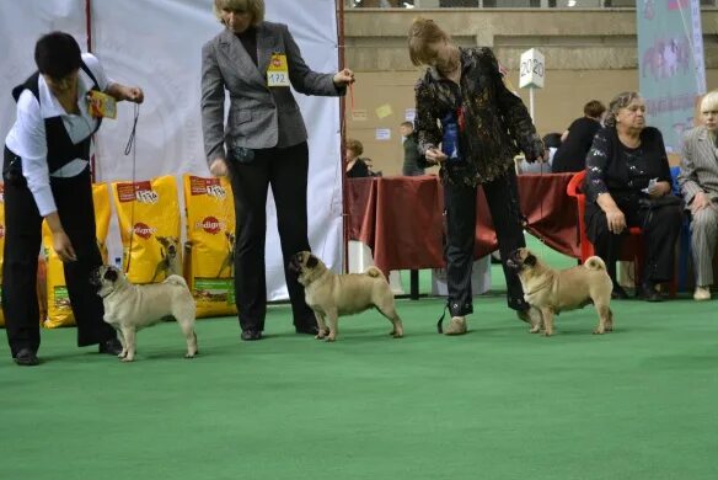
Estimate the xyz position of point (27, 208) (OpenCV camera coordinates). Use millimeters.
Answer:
(-1187, -112, 4496)

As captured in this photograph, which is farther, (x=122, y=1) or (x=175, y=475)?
(x=122, y=1)

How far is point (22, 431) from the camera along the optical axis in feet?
10.4

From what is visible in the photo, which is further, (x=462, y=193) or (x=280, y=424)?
(x=462, y=193)

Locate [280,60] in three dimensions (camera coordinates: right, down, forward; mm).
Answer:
(-324, -742, 5207)

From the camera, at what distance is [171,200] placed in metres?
6.41

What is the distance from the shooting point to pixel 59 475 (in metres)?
2.62

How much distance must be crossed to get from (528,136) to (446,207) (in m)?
0.46

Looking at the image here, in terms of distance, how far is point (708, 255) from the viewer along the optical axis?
6.64 m

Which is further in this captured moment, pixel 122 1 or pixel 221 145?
pixel 122 1

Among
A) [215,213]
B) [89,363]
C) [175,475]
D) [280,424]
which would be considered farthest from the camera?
[215,213]

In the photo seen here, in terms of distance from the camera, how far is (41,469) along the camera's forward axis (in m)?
2.69

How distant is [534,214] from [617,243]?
685 millimetres

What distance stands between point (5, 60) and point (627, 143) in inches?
129

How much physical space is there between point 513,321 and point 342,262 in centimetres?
144

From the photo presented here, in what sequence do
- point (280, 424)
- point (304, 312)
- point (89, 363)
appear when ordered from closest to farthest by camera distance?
point (280, 424) < point (89, 363) < point (304, 312)

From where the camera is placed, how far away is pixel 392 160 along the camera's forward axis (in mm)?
18801

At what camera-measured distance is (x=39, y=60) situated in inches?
166

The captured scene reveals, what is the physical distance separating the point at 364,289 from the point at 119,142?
7.15 feet

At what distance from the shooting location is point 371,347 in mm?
4812

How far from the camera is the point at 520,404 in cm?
337

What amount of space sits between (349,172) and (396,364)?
6763 millimetres

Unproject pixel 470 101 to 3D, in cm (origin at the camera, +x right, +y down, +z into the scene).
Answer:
(45, -55, 503)
